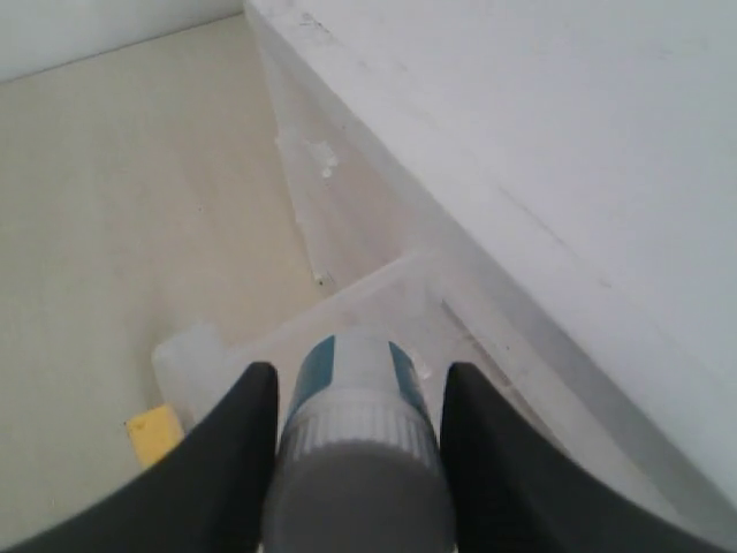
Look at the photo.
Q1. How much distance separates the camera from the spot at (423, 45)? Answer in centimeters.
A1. 25.5 cm from the camera.

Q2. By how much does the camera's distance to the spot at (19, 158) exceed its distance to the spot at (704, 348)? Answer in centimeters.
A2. 53.2 cm more distance.

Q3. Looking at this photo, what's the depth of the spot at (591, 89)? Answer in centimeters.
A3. About 21.7 cm.

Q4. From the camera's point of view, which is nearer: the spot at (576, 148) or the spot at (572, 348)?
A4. The spot at (572, 348) is nearer the lens.

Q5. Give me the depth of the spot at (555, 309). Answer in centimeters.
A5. The spot at (555, 309) sits about 14.2 cm away.

